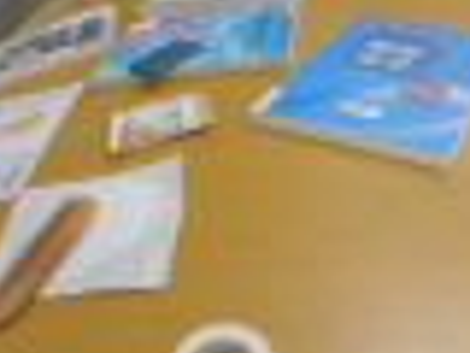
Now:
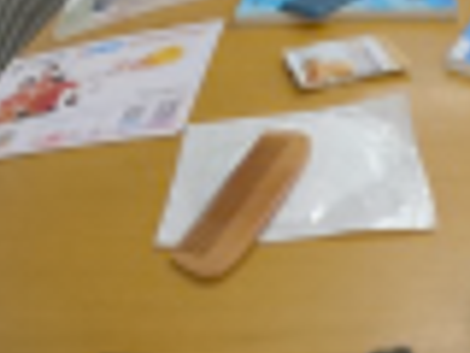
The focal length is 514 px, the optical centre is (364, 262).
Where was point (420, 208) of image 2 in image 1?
[159, 268]
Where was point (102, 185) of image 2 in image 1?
out of view
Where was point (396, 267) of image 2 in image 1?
[123, 323]
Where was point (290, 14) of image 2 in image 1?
[135, 75]
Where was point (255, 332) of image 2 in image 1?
out of view
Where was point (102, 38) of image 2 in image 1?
out of view
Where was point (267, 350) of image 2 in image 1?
out of view
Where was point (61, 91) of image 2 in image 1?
out of view
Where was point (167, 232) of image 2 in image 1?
out of view
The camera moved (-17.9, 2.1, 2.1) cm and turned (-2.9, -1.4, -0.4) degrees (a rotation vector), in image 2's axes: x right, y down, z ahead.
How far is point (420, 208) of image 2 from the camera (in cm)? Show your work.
Match in image 1: (159, 268)
Lens distortion: too large to triangulate
Depth ≈ 34.1 cm
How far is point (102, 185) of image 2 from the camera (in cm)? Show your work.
Match in image 1: out of view, so can't triangulate
Depth ≈ 36.7 cm
